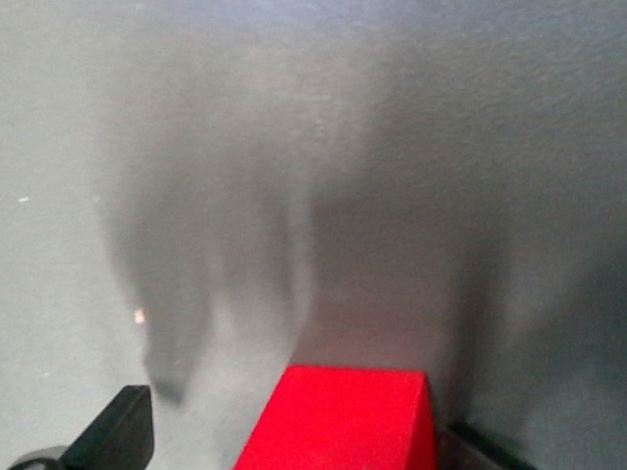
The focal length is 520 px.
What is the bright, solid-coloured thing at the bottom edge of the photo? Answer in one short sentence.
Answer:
It is a red block.
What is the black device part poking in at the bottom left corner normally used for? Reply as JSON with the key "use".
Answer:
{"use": "gripping and holding objects"}
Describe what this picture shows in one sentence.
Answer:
A close-up view of a grey surface with soft shadows, a red block at the bottom edge, and dark gripper parts near the bottom corners.
Is the red cube at pixel (336, 447) less than 8 cm out from the lens? Reply YES or NO.
Answer:
NO.
